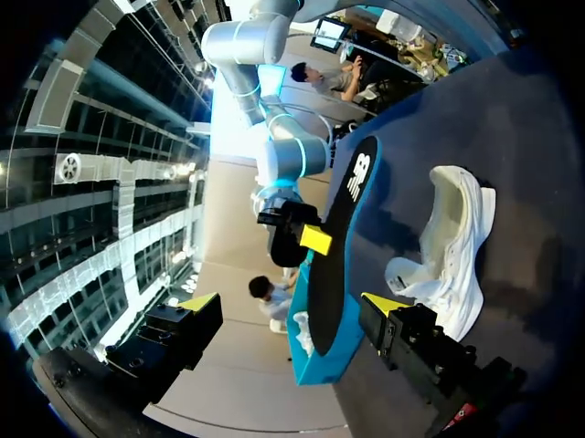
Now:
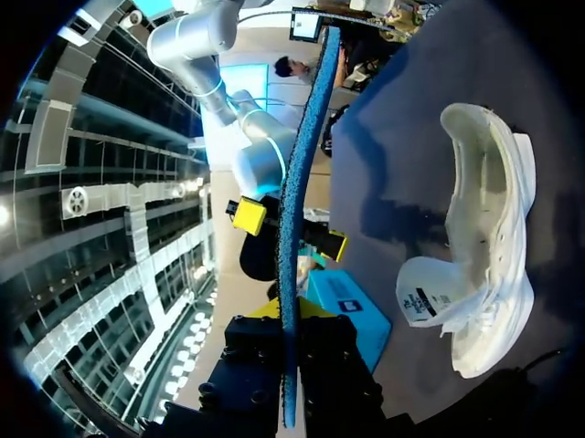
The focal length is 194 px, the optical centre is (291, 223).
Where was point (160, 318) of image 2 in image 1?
[134, 298]
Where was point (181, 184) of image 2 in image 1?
[173, 167]
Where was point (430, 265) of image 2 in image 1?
[408, 263]
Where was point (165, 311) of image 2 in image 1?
[140, 292]
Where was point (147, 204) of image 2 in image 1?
[137, 182]
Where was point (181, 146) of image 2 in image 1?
[179, 128]
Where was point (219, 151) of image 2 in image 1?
[222, 141]
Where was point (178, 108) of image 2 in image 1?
[184, 90]
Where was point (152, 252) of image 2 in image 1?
[135, 230]
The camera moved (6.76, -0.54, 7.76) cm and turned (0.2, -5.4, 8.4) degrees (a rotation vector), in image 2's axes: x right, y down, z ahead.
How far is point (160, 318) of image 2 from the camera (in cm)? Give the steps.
Same point in image 1: (134, 298)
Lens distortion: too large to triangulate
Depth: about 407.9 cm
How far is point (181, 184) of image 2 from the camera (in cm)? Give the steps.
Same point in image 1: (173, 167)
Lens distortion: too large to triangulate
Depth: about 532.1 cm
